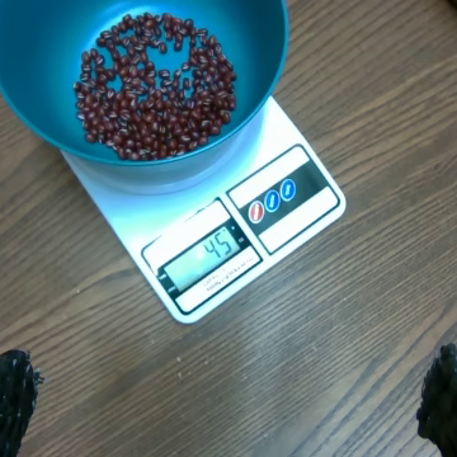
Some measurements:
Along the gripper's pointing direction, the bowl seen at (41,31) lies ahead of the fingertips by 219 millimeters.
From the end effector fingertips to the white scale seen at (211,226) it is 202 millimeters.
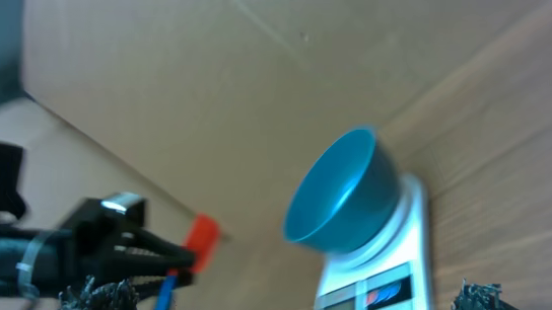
Along the gripper's pointing direction, the white scale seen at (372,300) lies ahead of the fingertips by 184 millimeters.
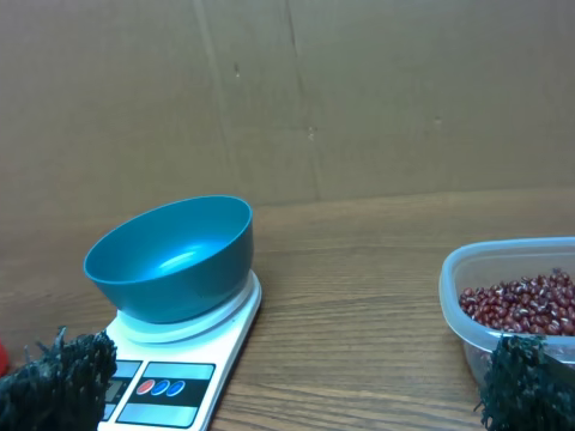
Along the gripper's pointing direction, the white scale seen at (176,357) lies ahead of the fingertips by 189 millimeters.
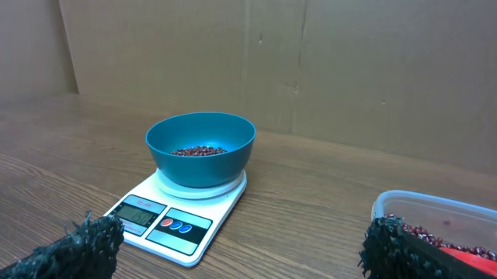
Along the gripper's pointing direction, the teal bowl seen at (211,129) lies ahead of the fingertips by 365 millimeters.
